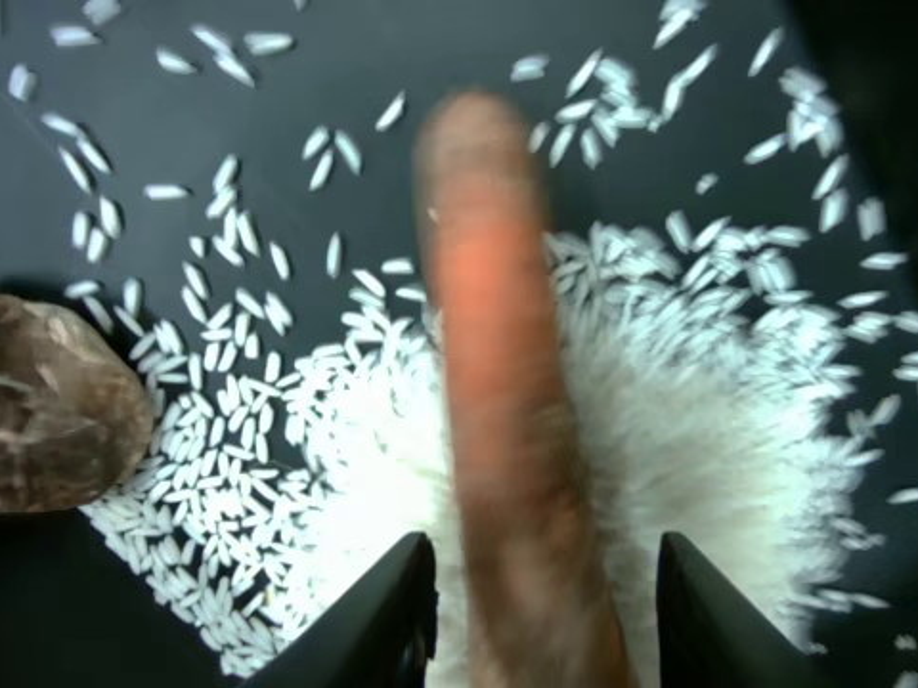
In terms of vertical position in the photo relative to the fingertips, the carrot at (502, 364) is further up.
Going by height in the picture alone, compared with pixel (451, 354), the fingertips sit lower.
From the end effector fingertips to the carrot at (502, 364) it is 0.032 m.
